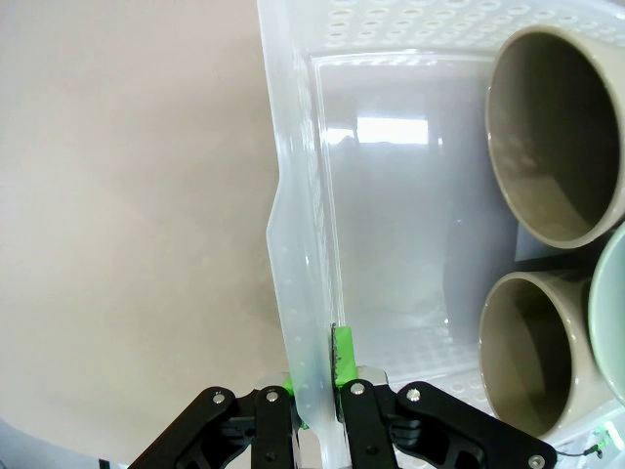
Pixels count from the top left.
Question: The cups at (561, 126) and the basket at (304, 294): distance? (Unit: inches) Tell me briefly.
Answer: 5.8 inches

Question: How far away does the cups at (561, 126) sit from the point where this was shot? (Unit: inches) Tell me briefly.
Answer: Depth: 5.4 inches.

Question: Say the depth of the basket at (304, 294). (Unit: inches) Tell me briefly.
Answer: Looks like 4.0 inches.

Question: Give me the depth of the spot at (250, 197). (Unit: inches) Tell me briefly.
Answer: Somewhere near 7.3 inches.

